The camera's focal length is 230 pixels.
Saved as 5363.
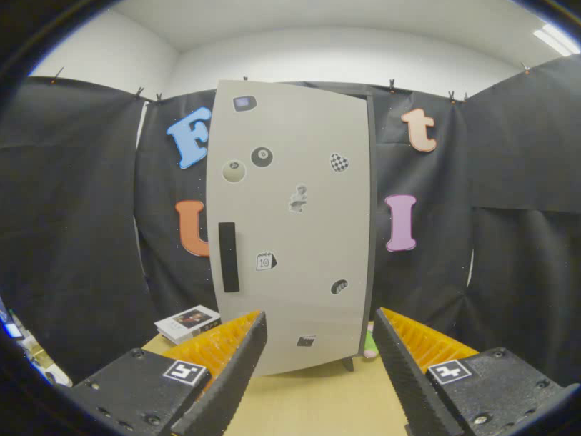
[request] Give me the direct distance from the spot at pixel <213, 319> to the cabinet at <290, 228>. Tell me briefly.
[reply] Approximately 646 mm.
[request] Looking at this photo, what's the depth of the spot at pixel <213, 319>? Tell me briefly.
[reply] Roughly 807 mm from the viewpoint.
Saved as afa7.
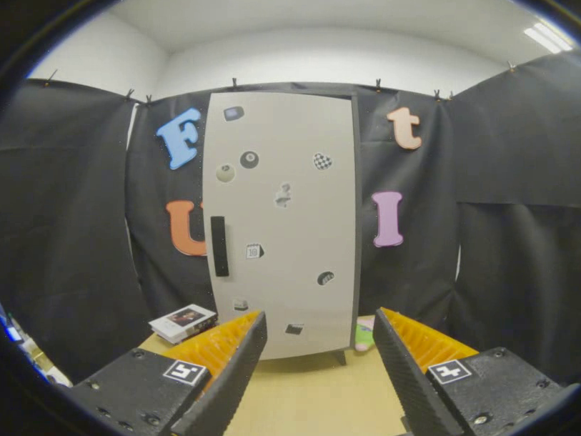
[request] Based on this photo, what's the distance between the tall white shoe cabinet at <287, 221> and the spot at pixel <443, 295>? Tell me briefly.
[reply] About 1104 mm.
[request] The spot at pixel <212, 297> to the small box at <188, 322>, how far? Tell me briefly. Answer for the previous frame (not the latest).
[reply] Around 279 mm.
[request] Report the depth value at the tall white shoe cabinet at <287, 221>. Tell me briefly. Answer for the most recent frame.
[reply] Around 526 mm.
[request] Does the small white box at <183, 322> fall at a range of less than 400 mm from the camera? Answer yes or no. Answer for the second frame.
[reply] no
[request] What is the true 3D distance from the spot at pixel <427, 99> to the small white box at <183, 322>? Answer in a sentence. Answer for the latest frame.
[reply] That's roughly 1820 mm.
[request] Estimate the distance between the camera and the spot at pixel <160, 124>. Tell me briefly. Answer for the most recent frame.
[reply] 1080 mm.
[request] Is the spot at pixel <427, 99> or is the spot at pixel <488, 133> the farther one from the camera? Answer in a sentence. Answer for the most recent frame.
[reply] I'd go with the spot at pixel <427, 99>.
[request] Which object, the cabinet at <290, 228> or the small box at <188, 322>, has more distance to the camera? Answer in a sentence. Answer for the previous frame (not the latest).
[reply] That would be the small box.
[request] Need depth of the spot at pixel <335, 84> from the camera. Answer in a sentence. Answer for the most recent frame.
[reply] It's 1067 mm away.
